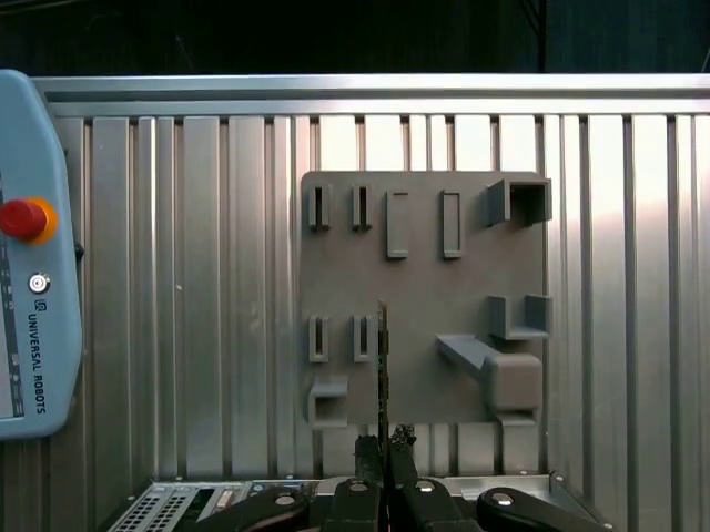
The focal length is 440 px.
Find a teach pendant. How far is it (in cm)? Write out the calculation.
Pixel: (34, 255)
Opposite edges: (41, 99), (41, 436)
Apparent span = 436 - 99 = 337 px
Real span ~ 27.0 cm
Distance = focal length * real span / apparent span = 440 * 27.0 / 337 = 35.3 cm
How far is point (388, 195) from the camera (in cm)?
36.6
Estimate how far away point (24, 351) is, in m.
0.344
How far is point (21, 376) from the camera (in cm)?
34.4
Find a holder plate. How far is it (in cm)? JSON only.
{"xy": [426, 272], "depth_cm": 37.7}
